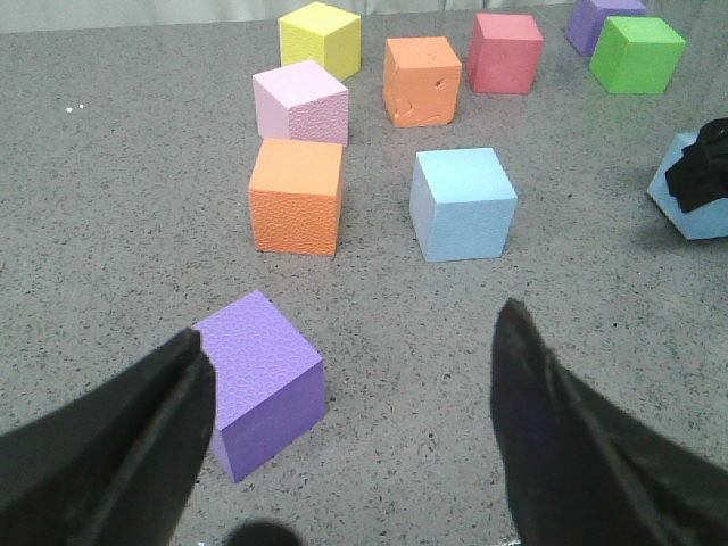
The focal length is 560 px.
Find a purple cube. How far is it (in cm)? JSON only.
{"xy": [271, 393], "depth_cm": 26.6}
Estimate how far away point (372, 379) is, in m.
0.340
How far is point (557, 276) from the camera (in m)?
0.409
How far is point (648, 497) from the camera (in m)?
0.069
